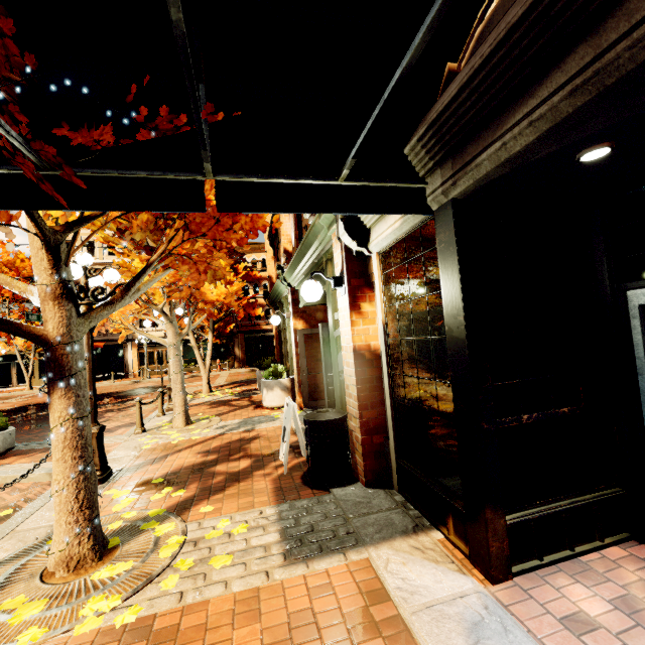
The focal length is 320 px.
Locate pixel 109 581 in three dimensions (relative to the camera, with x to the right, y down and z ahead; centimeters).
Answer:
(-186, 226, 282)

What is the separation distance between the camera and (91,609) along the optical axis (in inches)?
98.5

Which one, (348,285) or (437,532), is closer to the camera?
(437,532)

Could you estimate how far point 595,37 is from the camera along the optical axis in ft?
4.79

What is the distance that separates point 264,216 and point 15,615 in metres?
4.00

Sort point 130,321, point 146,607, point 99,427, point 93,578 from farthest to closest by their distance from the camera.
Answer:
point 130,321 > point 99,427 > point 93,578 > point 146,607

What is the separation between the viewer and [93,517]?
3.14 meters

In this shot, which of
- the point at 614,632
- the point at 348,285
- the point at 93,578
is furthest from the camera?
the point at 348,285

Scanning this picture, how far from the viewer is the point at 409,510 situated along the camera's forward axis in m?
3.55

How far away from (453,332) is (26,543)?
16.4 ft

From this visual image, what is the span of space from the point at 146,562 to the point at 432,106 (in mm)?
4739

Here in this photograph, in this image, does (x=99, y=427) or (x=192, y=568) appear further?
(x=99, y=427)

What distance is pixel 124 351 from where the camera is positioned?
28406mm

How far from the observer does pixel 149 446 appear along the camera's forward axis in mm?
6738

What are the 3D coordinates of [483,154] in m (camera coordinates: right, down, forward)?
(1.07, -1.12, 2.16)

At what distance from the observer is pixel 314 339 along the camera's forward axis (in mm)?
9234

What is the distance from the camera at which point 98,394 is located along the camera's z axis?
60.8 ft

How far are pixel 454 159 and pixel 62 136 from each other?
2.76m

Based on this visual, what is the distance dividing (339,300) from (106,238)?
7.03 metres

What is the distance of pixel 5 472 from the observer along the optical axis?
19.4 feet

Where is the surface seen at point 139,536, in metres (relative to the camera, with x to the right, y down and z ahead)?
(-1.96, 2.30, 3.46)

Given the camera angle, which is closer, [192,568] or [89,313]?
[192,568]

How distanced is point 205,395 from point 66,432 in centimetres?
1091
